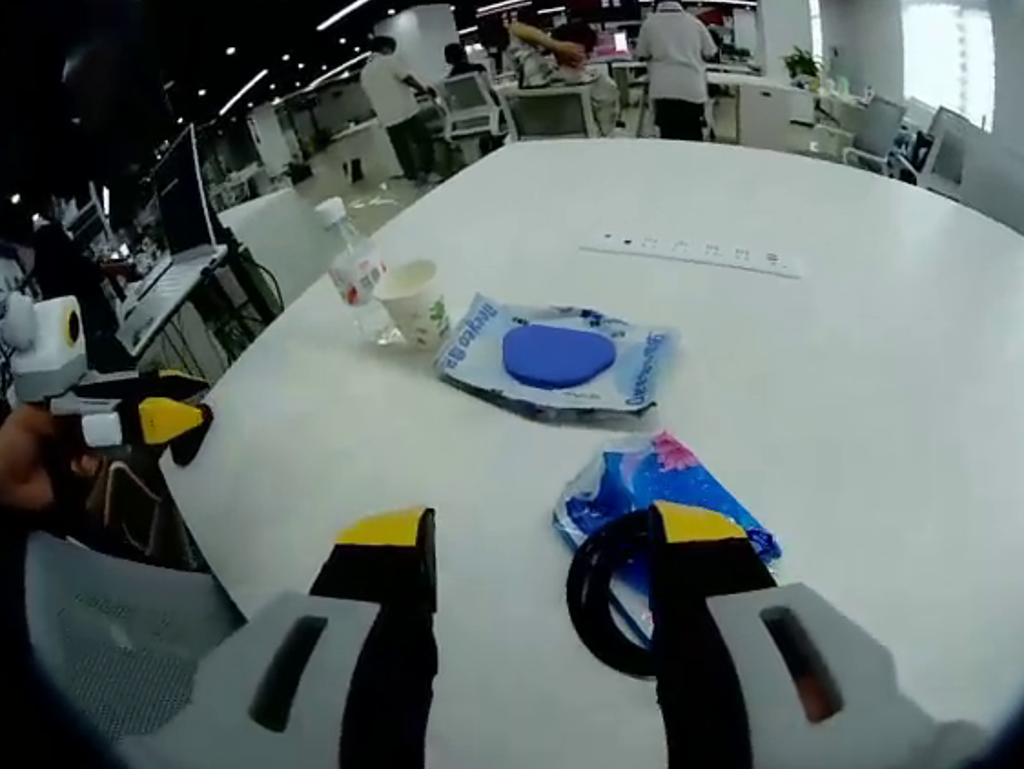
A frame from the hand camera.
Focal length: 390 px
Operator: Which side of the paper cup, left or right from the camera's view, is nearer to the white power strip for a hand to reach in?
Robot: right
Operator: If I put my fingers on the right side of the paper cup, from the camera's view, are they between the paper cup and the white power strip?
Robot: yes
